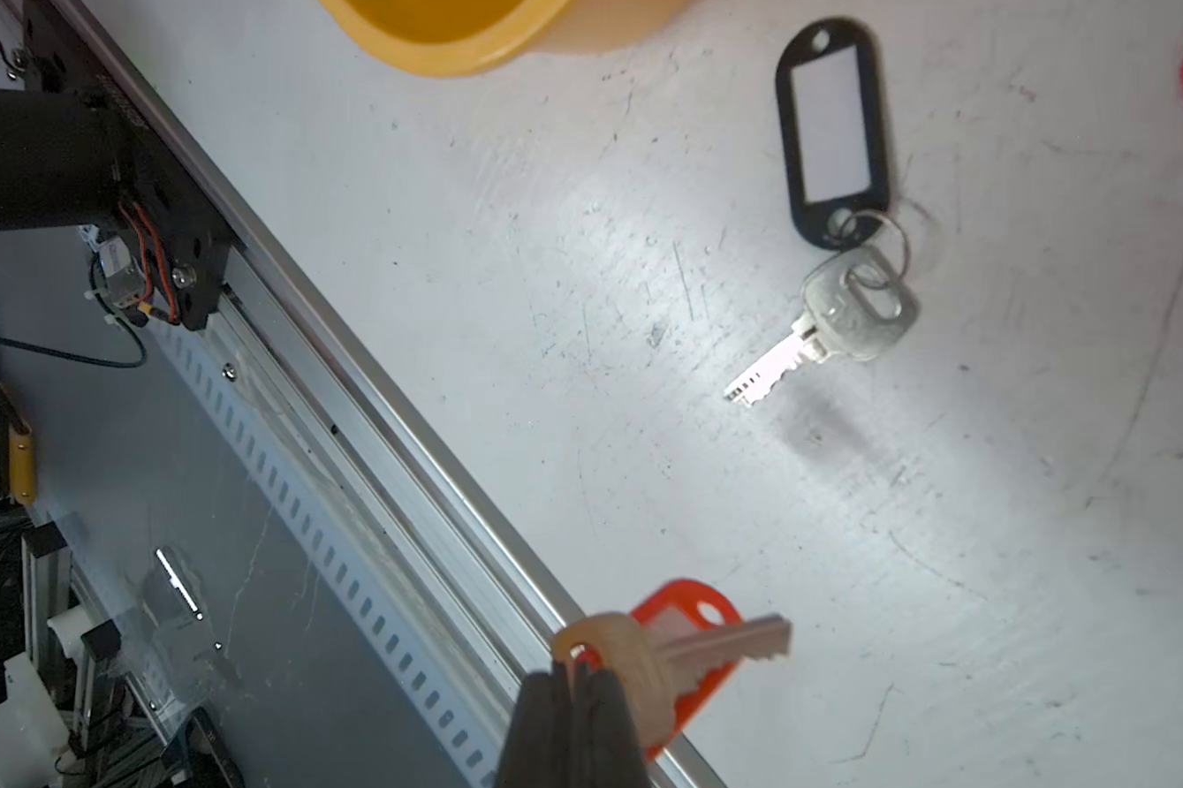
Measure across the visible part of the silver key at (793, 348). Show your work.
True size ≈ 5.4 cm
Edge pixels: (725, 397), (897, 276)
Size in the image = sqrt((897 - 725)^2 + (397 - 276)^2) = 210 px
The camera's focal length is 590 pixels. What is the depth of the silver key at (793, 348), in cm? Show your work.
Distance from the camera = focal length * true size / size in the image = 590 * 5.4 / 210 = 15.2 cm
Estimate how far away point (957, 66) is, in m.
0.126
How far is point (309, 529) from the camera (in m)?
0.323
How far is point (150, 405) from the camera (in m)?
0.397
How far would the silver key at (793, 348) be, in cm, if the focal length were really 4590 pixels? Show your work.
Distance from the camera = focal length * true size / size in the image = 4590 * 5.4 / 210 = 118.0 cm
